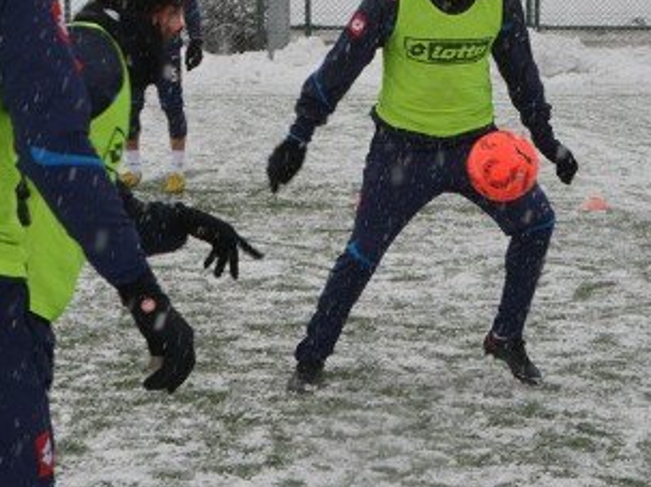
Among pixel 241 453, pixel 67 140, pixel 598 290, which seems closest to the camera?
pixel 67 140

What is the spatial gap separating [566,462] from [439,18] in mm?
1837

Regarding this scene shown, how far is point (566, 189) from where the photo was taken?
10.0m

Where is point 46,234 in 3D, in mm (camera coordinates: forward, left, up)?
(3149, 611, 20)

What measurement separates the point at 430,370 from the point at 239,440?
117cm

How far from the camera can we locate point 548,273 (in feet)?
25.5

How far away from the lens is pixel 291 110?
44.6ft

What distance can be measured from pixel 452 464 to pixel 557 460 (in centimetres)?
38

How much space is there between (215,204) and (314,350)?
3.74m

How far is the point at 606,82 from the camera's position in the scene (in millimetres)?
15856

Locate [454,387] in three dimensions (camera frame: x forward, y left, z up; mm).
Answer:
(5940, -540, -601)

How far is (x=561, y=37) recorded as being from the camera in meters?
16.7

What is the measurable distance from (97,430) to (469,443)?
1394mm

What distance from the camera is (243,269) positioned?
25.7ft

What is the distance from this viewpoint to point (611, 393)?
5787 mm

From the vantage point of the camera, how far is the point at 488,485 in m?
4.87

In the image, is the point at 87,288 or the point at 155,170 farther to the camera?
the point at 155,170

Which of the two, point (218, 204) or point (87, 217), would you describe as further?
point (218, 204)

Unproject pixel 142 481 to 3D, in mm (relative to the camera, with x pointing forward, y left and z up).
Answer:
(4911, 618, -808)

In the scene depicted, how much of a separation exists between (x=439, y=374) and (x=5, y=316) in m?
3.67

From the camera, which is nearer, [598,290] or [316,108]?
[316,108]

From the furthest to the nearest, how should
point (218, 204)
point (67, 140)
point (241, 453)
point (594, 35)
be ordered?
point (594, 35) > point (218, 204) > point (241, 453) > point (67, 140)

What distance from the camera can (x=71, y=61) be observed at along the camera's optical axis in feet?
8.39
